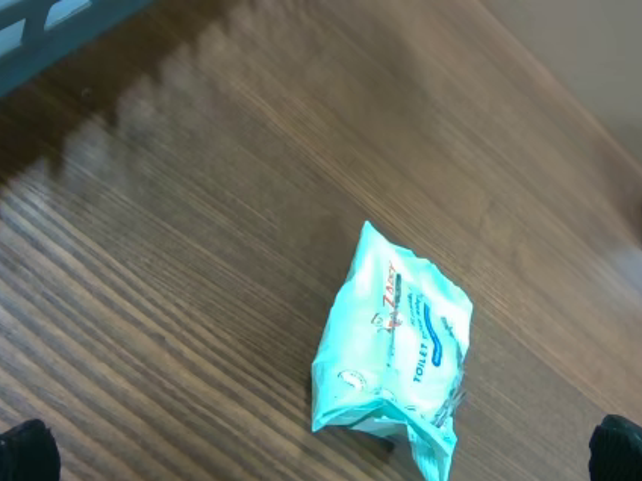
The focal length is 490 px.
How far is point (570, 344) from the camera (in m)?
0.35
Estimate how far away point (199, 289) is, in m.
0.22
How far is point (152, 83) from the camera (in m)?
0.25
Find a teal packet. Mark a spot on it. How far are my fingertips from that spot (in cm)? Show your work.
Where the fingertips would meet: pixel (331, 447), depth ≈ 9.5 cm
Teal packet: pixel (386, 368), depth ≈ 21.1 cm
Ahead = object depth - fingertip depth = 21.1 - 9.5 = 11.6 cm
Right of the fingertips ≈ 2.3 cm
Down from the fingertips ≈ 0.7 cm
Straight-line distance = √(ahead² + right² + down²) = √(11.6² + 2.3² + 0.7²) = 11.8 cm
